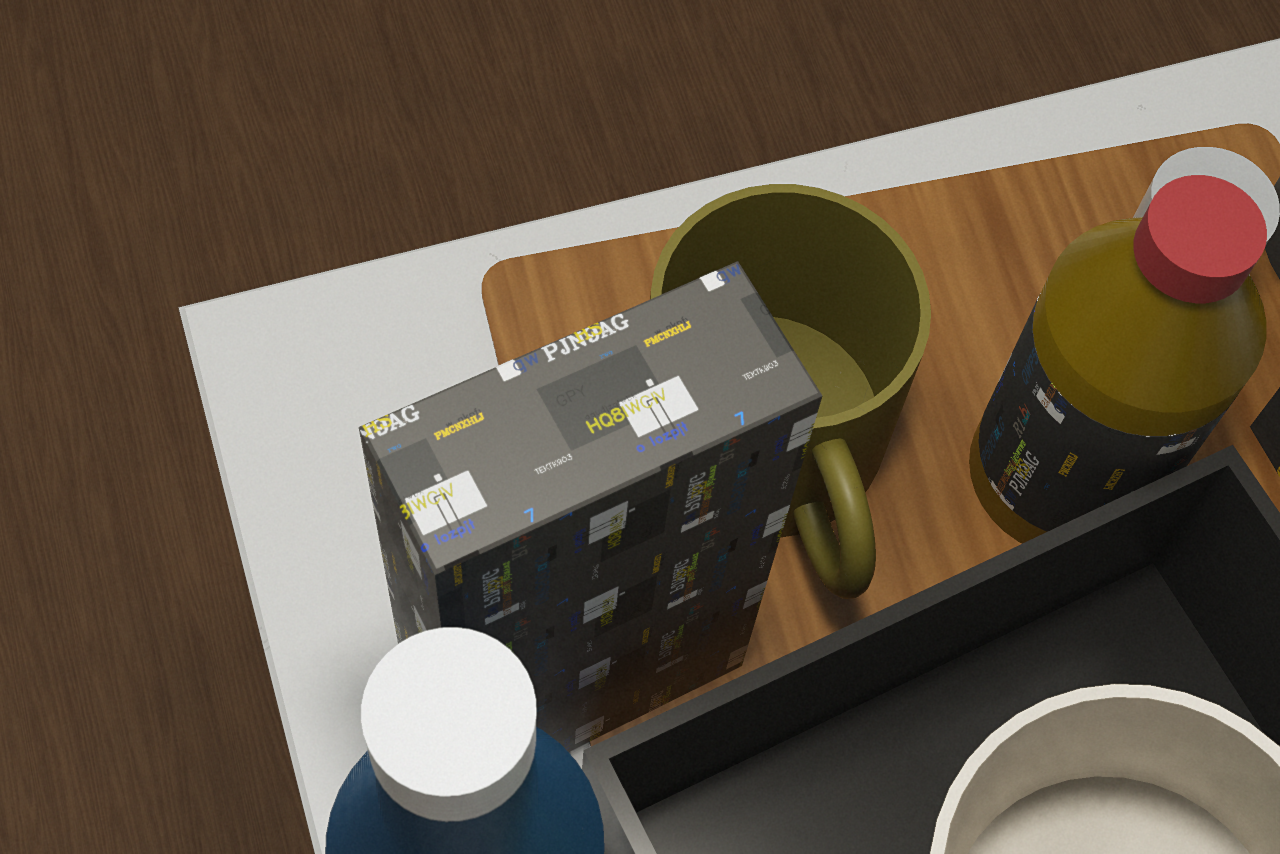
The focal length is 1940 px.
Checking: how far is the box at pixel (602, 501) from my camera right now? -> approximately 40.8 centimetres
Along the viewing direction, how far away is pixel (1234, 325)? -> approximately 50.2 centimetres
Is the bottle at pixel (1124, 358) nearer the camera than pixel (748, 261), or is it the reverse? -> the bottle at pixel (1124, 358)
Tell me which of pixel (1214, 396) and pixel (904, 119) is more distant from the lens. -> pixel (904, 119)
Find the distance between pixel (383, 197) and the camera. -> approximately 161.1 centimetres
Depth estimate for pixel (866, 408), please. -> approximately 53.3 centimetres
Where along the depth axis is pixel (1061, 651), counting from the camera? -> approximately 58.4 centimetres
